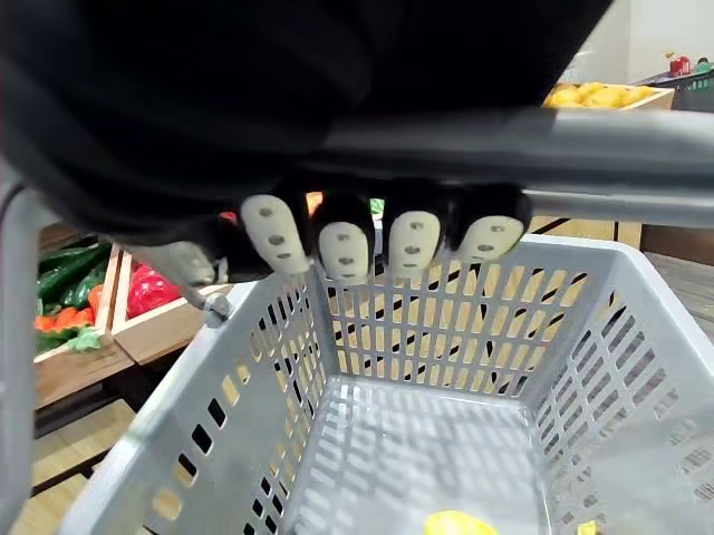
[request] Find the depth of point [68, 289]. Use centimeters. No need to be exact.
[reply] Depth: 66 cm.
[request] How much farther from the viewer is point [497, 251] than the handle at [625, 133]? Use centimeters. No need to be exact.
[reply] Close to 2 cm.
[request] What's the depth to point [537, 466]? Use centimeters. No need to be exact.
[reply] The camera is 30 cm from point [537, 466].
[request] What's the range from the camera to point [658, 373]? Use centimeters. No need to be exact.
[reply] Maybe 18 cm.
